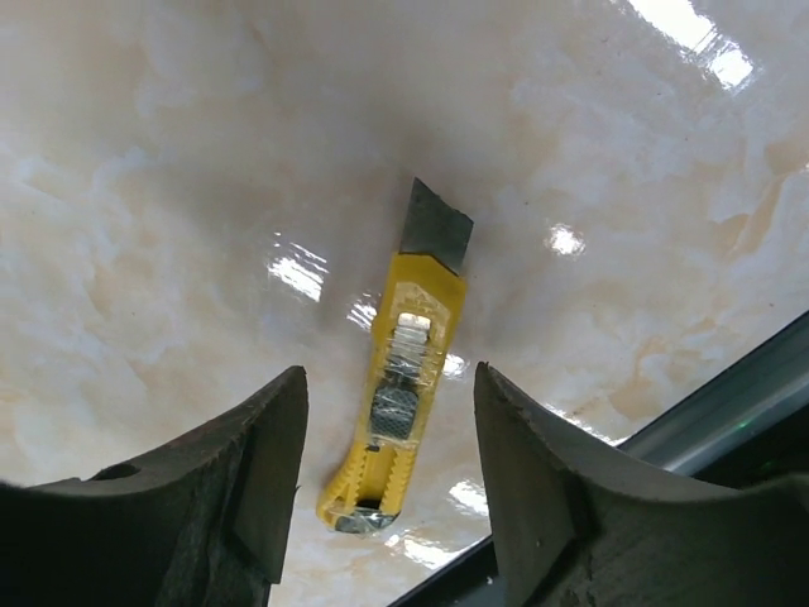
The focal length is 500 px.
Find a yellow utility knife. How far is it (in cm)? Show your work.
Position in the image: (413, 325)
Edge pixels: (373, 353), (440, 374)
Span in pixels = sqrt((440 - 373)**2 + (374 - 353)**2) = 70 px
Actual span ~ 2.2 cm
Depth = focal length * actual span / span in pixels = 500 * 2.2 / 70 = 15.7 cm
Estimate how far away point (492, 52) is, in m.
0.113
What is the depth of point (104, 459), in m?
0.207
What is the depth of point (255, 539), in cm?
9.6
